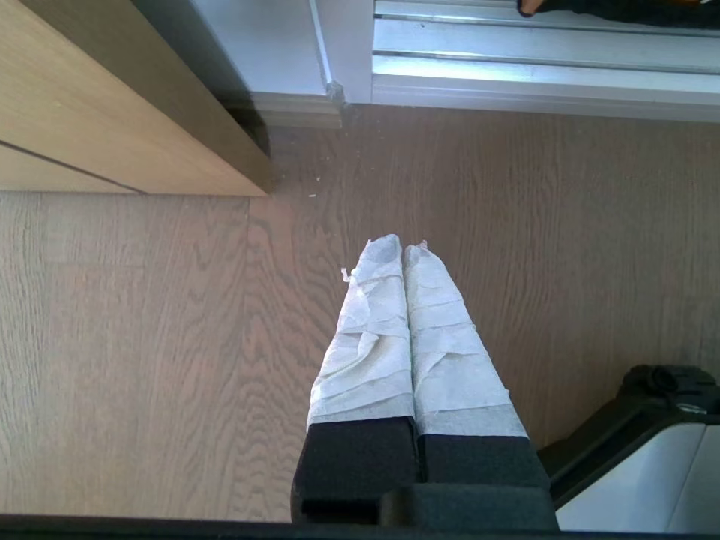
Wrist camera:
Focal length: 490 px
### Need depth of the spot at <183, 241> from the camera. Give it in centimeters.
62.3 centimeters.

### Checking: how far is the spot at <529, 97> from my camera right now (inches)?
23.2 inches.

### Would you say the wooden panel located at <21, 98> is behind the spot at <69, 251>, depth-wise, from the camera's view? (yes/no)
No.

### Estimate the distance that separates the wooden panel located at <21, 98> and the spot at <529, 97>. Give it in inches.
20.4 inches.

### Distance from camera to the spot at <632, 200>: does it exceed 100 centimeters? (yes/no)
No.

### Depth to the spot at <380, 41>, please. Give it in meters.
0.557 meters.

